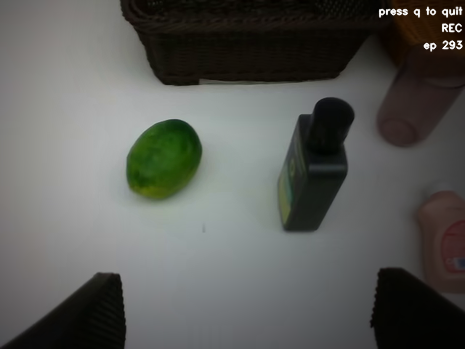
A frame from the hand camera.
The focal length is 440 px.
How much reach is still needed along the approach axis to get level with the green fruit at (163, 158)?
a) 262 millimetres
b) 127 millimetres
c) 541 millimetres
a
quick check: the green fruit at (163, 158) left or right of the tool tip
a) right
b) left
b
